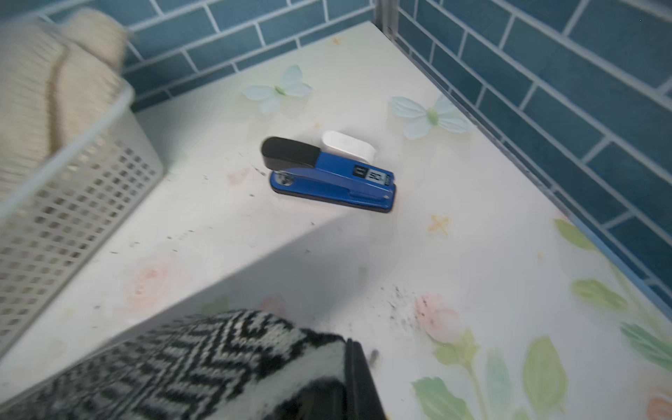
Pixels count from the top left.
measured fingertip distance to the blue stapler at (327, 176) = 18 cm
